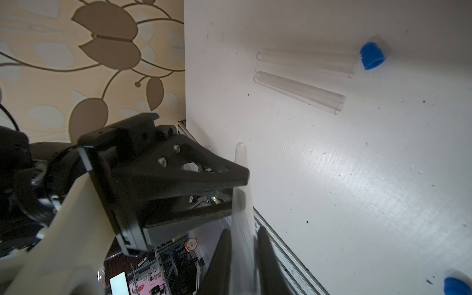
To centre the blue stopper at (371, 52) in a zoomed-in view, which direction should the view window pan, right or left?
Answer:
Right
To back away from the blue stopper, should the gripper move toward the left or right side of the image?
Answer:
Left
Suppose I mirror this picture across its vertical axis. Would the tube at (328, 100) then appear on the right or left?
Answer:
Left
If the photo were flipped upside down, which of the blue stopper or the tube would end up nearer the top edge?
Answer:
The tube
